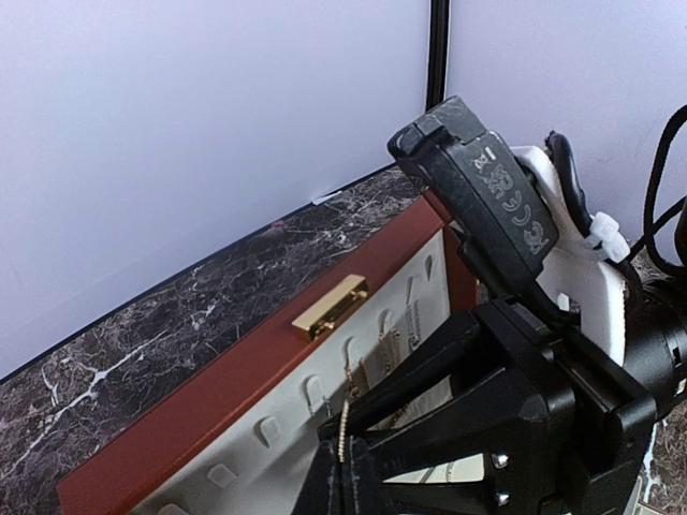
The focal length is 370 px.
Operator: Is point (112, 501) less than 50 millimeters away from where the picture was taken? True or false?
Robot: False
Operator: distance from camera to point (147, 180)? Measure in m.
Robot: 0.425 meters, roughly.
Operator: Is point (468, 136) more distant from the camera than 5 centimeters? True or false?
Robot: True
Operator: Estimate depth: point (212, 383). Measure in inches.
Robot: It's 4.5 inches away.
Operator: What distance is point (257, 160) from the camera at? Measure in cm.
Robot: I'd estimate 53.7 centimeters.
